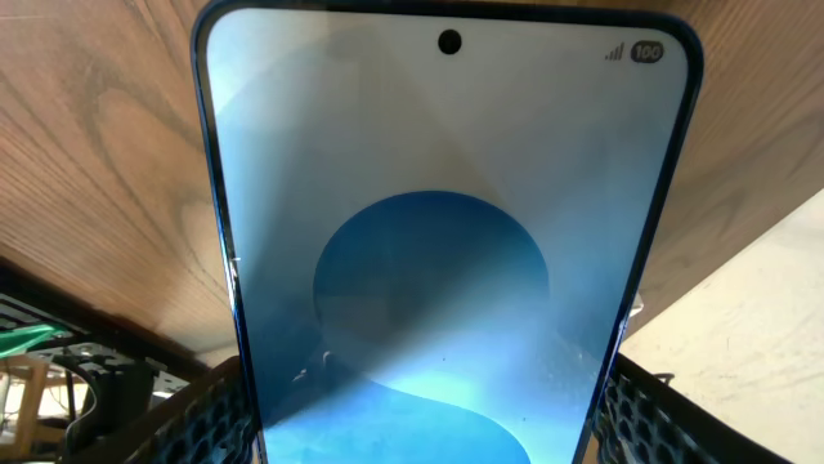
Lining the jaws up with the phone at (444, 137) requires a translation of 6 mm right and 57 mm up.
